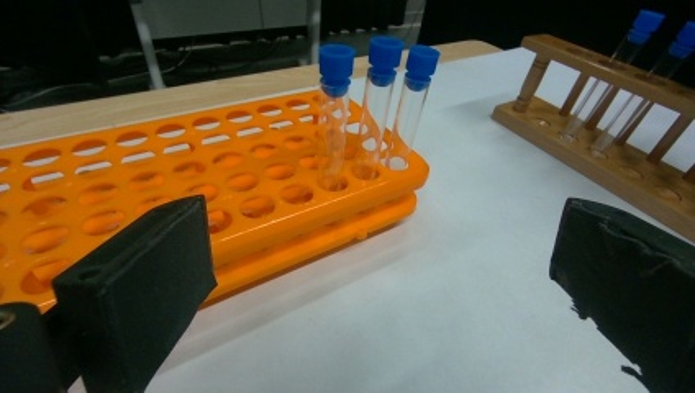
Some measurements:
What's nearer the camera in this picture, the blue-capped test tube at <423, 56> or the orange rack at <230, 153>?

the blue-capped test tube

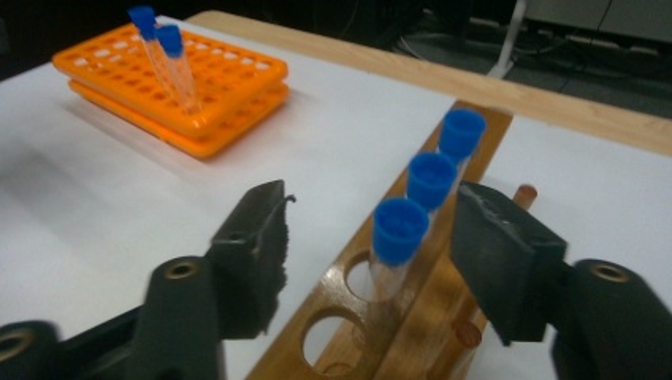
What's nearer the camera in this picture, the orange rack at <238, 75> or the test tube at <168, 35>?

the test tube

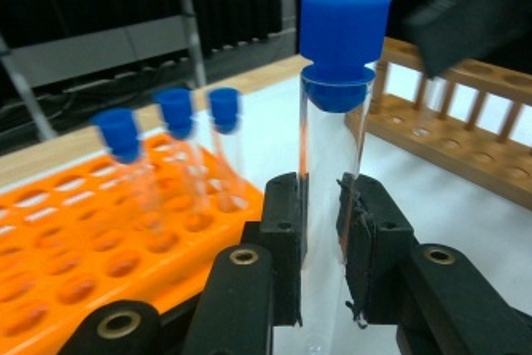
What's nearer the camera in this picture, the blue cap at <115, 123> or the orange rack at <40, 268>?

the blue cap

